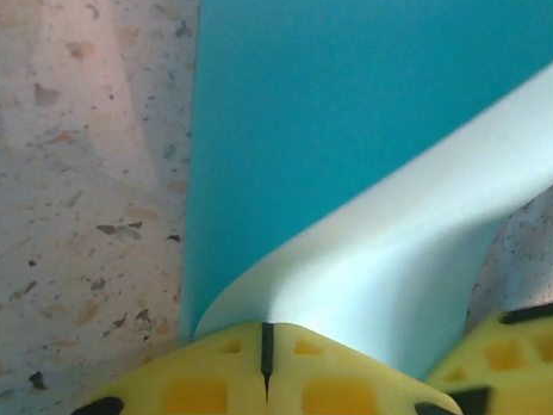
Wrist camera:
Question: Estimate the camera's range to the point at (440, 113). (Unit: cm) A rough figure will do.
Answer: It's roughly 10 centimetres from the lens.

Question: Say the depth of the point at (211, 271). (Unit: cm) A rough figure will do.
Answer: Depth: 8 centimetres.

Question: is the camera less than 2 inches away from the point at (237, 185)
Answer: No.

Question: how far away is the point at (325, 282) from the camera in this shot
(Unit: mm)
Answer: Around 102 millimetres.

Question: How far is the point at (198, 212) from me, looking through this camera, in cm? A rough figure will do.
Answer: About 8 centimetres.

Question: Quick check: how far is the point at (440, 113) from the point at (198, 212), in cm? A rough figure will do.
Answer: It comes to 6 centimetres.

